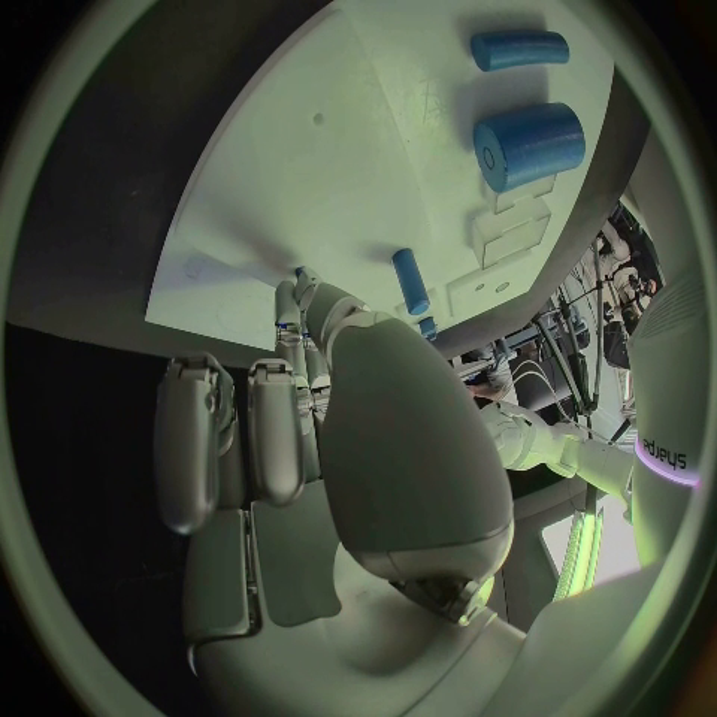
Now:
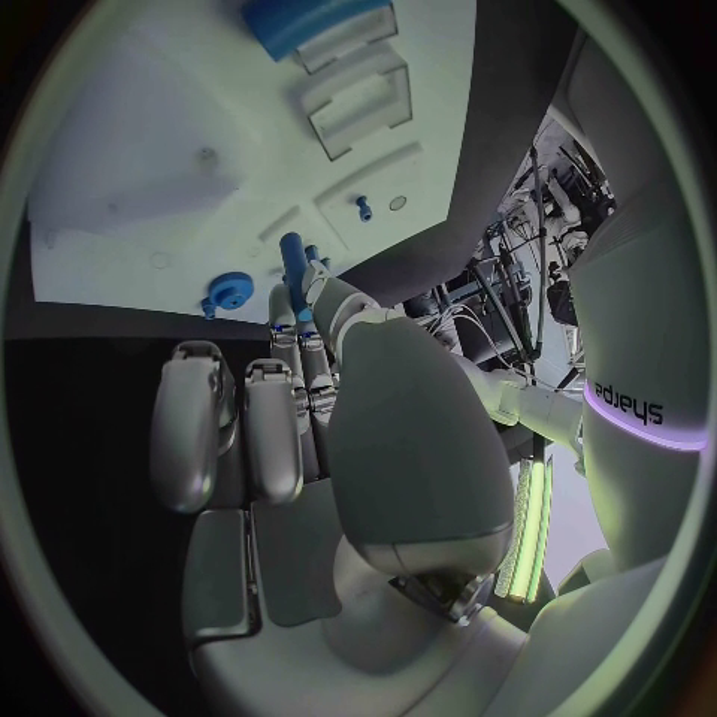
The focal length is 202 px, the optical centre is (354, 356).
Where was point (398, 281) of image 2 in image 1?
[470, 336]
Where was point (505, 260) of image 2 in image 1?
[565, 312]
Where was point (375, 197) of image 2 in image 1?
[488, 284]
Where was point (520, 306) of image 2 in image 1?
[580, 359]
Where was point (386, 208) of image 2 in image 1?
[491, 289]
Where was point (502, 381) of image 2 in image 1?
[564, 435]
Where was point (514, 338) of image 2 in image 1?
[572, 386]
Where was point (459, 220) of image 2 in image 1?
[535, 289]
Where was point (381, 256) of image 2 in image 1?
[471, 320]
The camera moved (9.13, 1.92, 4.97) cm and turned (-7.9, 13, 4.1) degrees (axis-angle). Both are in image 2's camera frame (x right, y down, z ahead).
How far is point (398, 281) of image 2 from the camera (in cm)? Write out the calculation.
In image 1: (470, 336)
Lens distortion: too large to triangulate
Depth by eye ≈ 49.2 cm
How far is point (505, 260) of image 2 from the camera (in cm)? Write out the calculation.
In image 1: (565, 312)
Lens distortion: too large to triangulate
Depth by eye ≈ 62.6 cm
